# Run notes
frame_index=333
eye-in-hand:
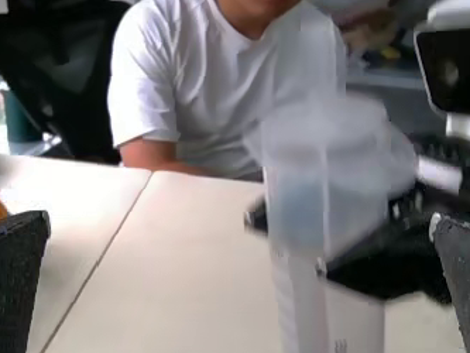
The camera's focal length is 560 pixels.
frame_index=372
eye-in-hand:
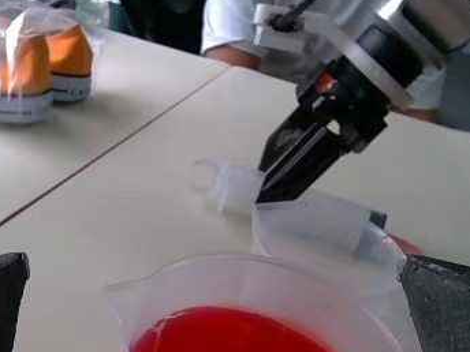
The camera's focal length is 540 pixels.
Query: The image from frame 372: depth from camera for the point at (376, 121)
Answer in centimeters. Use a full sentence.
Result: The z-distance from the camera to the point at (376, 121) is 38cm.
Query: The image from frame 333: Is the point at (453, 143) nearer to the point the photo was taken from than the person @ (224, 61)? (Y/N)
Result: Y
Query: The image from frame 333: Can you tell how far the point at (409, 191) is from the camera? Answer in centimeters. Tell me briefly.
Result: Measured from the camera, the point at (409, 191) is 19cm away.
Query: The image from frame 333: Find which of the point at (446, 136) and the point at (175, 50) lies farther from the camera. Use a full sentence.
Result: Of the point at (446, 136) and the point at (175, 50), the one with the larger depth is the point at (175, 50).
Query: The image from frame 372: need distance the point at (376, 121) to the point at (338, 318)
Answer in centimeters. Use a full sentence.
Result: The straight-line distance between the point at (376, 121) and the point at (338, 318) is 20cm.
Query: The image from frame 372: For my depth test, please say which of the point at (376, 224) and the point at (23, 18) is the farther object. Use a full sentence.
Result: Of the point at (376, 224) and the point at (23, 18), the more remote from the camera is the point at (23, 18).
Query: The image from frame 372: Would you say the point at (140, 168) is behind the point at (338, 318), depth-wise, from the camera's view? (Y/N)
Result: Y
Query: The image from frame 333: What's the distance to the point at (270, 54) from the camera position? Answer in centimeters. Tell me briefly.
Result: The scene depth at the point at (270, 54) is 103cm.
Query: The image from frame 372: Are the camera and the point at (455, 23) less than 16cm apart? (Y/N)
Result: N
